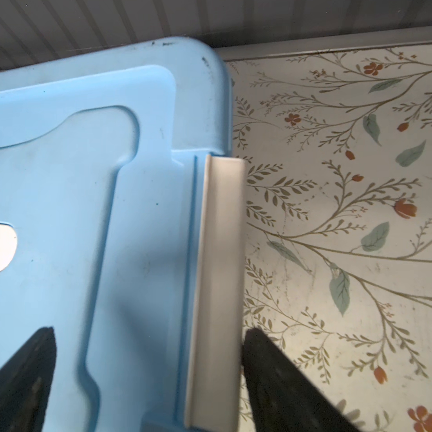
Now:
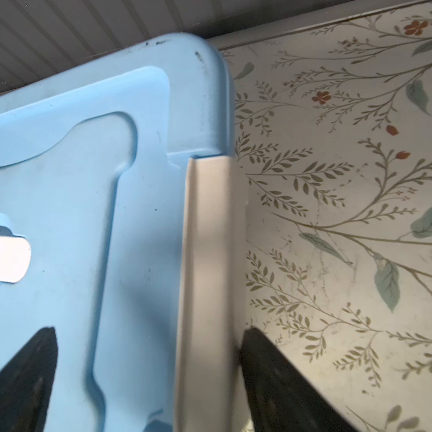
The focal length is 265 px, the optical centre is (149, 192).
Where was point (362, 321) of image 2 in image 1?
[317, 323]
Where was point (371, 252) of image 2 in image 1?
[328, 262]
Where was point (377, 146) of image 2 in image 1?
[337, 168]
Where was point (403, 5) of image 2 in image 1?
[364, 48]
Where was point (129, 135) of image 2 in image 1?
[131, 129]
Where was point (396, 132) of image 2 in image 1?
[353, 157]
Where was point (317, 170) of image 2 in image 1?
[286, 184]
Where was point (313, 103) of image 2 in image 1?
[285, 123]
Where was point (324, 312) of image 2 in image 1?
[285, 315]
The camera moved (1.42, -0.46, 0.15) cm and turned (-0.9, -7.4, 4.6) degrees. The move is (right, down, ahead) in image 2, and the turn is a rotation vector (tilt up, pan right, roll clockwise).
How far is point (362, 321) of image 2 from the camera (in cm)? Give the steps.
Same point in image 1: (317, 323)
Lens distortion: small, but non-square pixels can throw off triangulation
Depth ≈ 20.6 cm
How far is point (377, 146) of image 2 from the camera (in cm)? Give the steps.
Same point in image 1: (337, 168)
Lens distortion: small
Corrected for the turn = (337, 168) rotated by (0.9, 7.4, -4.6) degrees = (391, 143)
Shift in x = 391 − 377 = 14 px
Pixels from centre = 391 − 149 = 242 px
Depth = (focal length × move right − pixels from centre × move ahead) ÷ shift = (265 × 1.42 − 242 × 0.15) ÷ 14 = (376.3 − 36.3) ÷ 14 = 340 ÷ 14 = 24.3 cm
